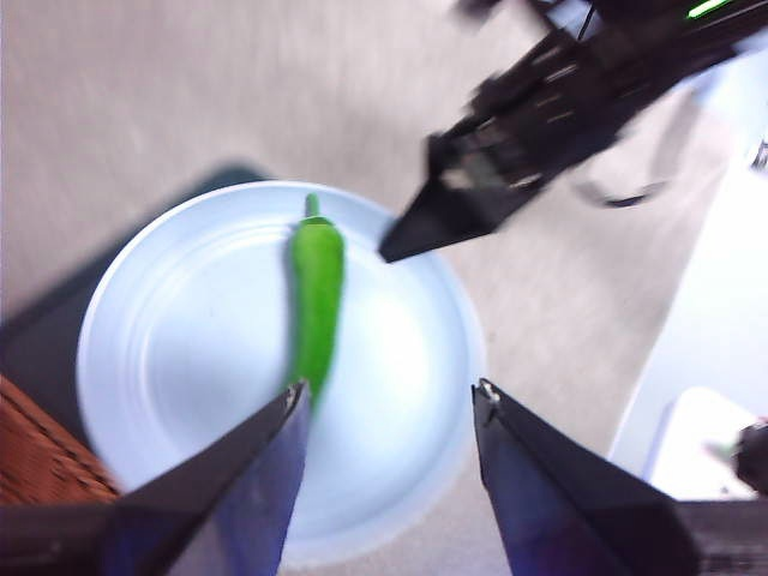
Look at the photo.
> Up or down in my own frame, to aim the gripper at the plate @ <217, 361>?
Down.
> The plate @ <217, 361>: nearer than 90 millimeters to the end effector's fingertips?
Nope.
